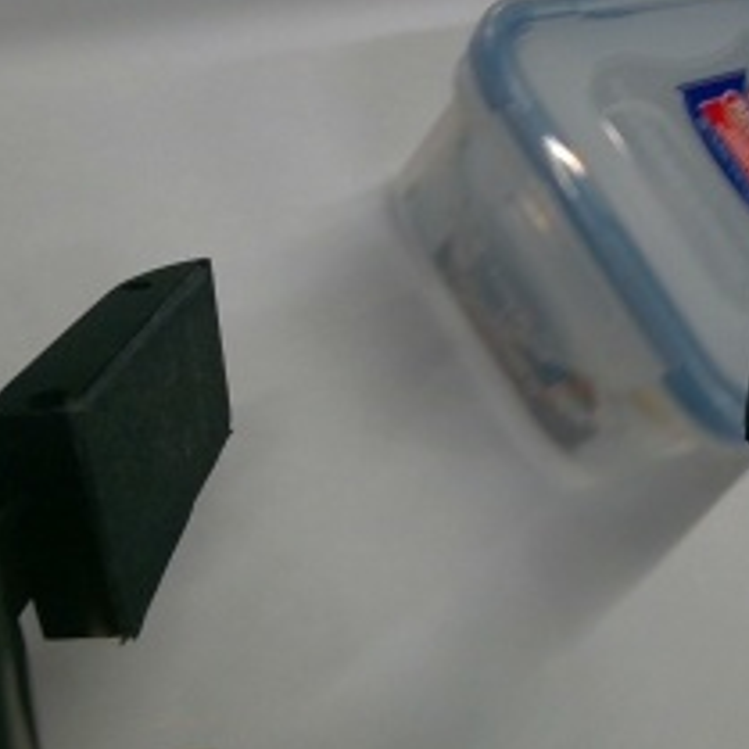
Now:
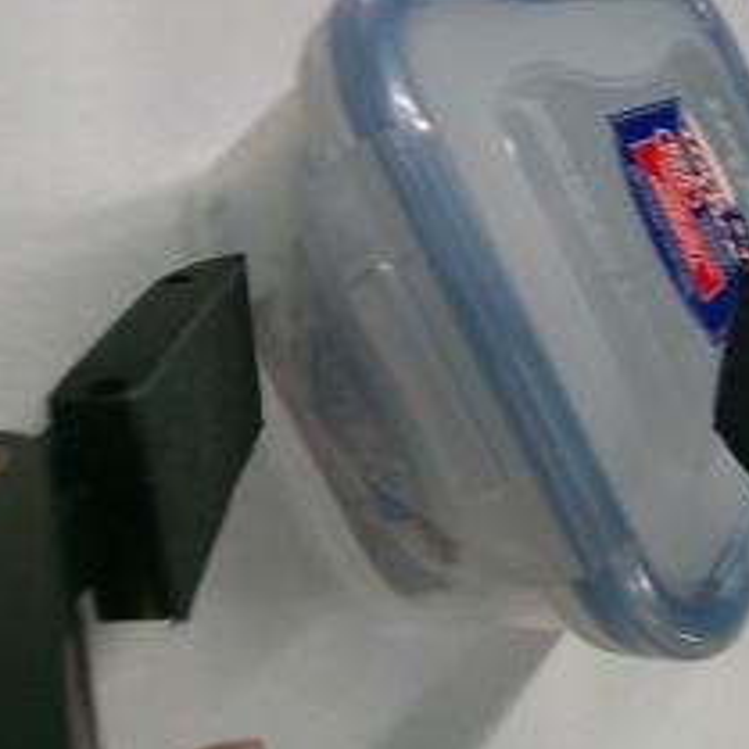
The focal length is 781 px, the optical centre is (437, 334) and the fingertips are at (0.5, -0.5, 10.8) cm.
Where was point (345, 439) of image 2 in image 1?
[511, 328]
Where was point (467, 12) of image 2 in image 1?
[561, 30]
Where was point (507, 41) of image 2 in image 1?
[593, 45]
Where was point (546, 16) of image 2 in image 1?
[625, 24]
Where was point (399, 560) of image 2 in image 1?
[558, 420]
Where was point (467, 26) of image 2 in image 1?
[561, 40]
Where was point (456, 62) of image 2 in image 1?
[555, 64]
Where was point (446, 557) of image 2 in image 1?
[588, 404]
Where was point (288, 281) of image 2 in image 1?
[460, 224]
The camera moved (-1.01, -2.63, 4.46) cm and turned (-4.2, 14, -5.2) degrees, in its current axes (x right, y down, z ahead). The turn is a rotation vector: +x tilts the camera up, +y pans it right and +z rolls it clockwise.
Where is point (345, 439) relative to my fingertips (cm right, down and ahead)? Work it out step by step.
Match in image 1: (511, 328)
Lens distortion: small
Corrected for the turn = (511, 328) rotated by (4.2, -14, 5.2) degrees = (322, 268)
Disparity in y = 268 − 439 = -171 px
Pixels from centre = 268 − 334 = -66 px
Depth = (focal length × move down − pixels from centre × move ahead) / disparity = (781 × (-2.63) − (-66) × 4.46) / (-171) = (-2054.03 − (-294.36)) / (-171) = -1759.67 / (-171) = 10.3 cm
Right of the camera = (x − centre x) × depth / focal length = (345 − 437) × 10.3 / 781 = -1.2 cm
Down from the camera = (y − centre y) × depth / focal length = (439 − 334) × 10.3 / 781 = 1.4 cm
From the fingertips = (right, down, depth) − fingertips = (-1.2, 1.4, 10.3) − (0.5, -0.5, 10.8) = (-1.7, 1.9, -0.5) cm
Would closing now pinch that exact spot? maybe
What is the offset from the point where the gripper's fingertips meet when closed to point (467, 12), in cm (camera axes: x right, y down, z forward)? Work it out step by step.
Match in image 1: (561, 30)
Lens distortion: small
Corrected for the turn = (561, 30) rotated by (4.2, -14, 5.2) degrees = (400, -29)
Disparity in x = 400 − 467 = -67 px
Pixels from centre = 400 − 437 = -37 px
Depth = (focal length × move right − pixels from centre × move ahead) / disparity = (781 × (-1.01) − (-37) × 4.46) / (-67) = (-788.81 − (-165.02)) / (-67) = -623.79 / (-67) = 9.3 cm
Right of the camera = (x − centre x) × depth / focal length = (467 − 437) × 9.3 / 781 = 0.4 cm
Down from the camera = (y − centre y) × depth / focal length = (12 − 334) × 9.3 / 781 = -3.8 cm
From the fingertips = (right, down, depth) − fingertips = (0.4, -3.8, 9.3) − (0.5, -0.5, 10.8) = (-0.1, -3.3, -1.5) cm
Would closing now pinch that exact spot? no
